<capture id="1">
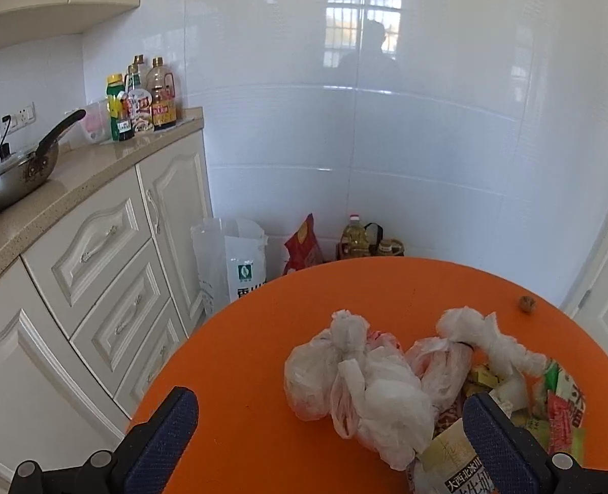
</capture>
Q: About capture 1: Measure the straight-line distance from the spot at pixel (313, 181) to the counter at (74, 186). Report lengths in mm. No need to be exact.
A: approx 698 millimeters
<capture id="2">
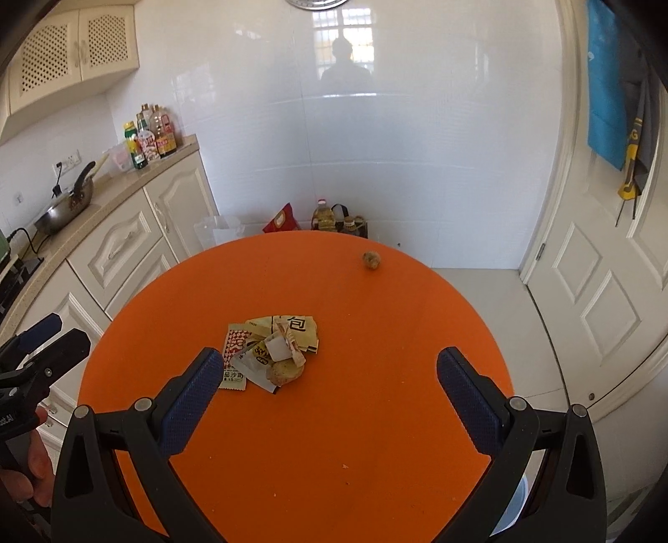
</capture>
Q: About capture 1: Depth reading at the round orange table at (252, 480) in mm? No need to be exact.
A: The round orange table at (252, 480) sits about 175 millimeters away.
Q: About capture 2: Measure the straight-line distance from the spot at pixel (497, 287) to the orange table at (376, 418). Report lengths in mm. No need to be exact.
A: I'd say 1199 millimeters.
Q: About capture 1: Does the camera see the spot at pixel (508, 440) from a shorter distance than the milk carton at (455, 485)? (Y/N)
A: Y.
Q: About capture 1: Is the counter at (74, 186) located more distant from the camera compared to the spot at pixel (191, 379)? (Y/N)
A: Y.
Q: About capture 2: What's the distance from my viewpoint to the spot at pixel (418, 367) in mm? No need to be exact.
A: It's 213 millimeters away.
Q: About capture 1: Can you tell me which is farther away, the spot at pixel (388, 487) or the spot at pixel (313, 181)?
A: The spot at pixel (313, 181) is farther.
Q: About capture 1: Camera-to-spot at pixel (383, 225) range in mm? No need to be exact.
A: Close to 1065 millimeters.
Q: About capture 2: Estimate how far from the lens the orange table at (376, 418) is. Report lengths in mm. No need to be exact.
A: I'd say 184 millimeters.
